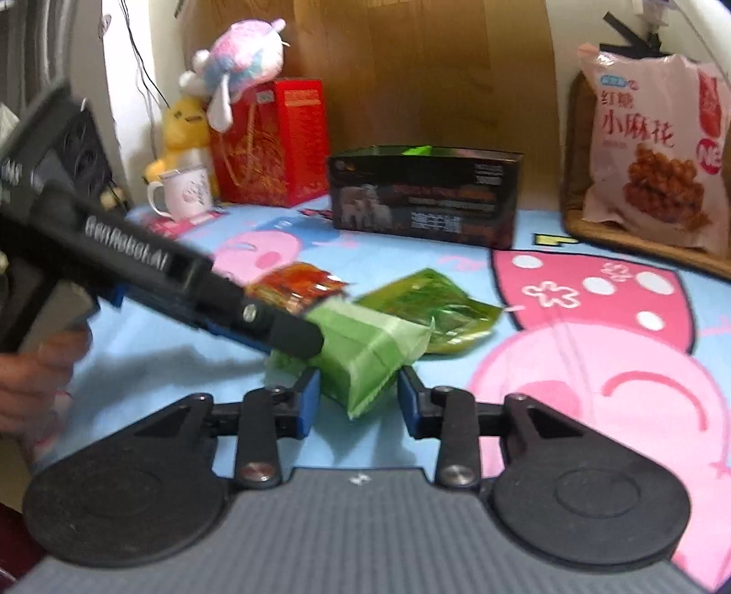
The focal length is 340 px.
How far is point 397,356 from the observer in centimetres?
14.0

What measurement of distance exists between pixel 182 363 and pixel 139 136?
80.1 centimetres

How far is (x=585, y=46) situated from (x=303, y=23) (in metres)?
0.45

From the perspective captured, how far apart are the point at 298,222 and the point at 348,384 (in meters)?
0.32

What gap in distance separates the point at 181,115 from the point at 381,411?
618 mm

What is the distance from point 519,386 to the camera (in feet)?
0.51

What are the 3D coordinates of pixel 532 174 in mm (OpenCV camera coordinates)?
(248, -173, 420)

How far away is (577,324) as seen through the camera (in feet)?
0.62

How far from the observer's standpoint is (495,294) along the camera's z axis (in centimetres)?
23.1

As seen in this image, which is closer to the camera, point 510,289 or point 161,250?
point 161,250

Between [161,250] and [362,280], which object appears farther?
[362,280]

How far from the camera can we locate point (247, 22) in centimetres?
40.9

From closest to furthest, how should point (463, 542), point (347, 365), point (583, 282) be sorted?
point (463, 542) < point (347, 365) < point (583, 282)

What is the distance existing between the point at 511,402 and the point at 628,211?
36.9cm

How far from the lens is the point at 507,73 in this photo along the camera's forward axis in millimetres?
351

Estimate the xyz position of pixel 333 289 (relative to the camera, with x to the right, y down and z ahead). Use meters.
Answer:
(-0.018, -0.004, 0.243)

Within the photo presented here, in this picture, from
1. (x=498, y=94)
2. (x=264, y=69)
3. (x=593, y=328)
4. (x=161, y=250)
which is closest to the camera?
(x=161, y=250)

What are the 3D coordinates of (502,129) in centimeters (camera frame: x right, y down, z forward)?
(20.0, -23.2, 40.7)

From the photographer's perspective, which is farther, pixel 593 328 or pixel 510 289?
pixel 510 289

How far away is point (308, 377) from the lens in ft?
0.38

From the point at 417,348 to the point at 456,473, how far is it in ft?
0.29

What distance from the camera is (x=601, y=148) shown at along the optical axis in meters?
0.30

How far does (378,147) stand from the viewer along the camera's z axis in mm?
422
